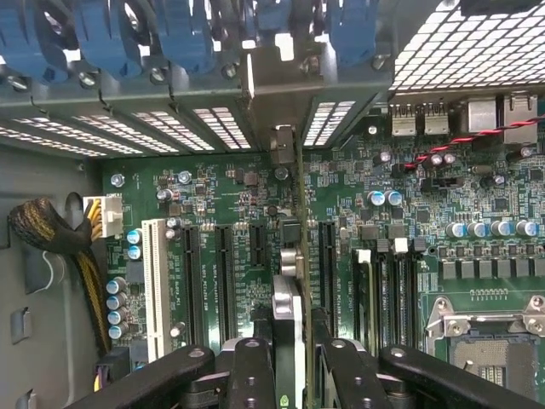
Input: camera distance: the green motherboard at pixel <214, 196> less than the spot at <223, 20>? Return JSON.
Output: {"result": false}
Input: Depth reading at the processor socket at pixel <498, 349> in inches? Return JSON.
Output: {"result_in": 7.8}
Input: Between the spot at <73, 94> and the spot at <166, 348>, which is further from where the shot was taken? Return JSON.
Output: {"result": "spot at <166, 348>"}
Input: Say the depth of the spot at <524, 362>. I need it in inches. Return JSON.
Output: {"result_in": 7.8}
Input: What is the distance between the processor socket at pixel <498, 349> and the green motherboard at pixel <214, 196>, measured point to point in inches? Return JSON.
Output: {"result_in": 7.6}
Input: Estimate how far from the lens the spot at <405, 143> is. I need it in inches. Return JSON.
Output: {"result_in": 7.8}
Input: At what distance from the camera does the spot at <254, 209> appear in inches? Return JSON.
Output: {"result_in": 8.0}
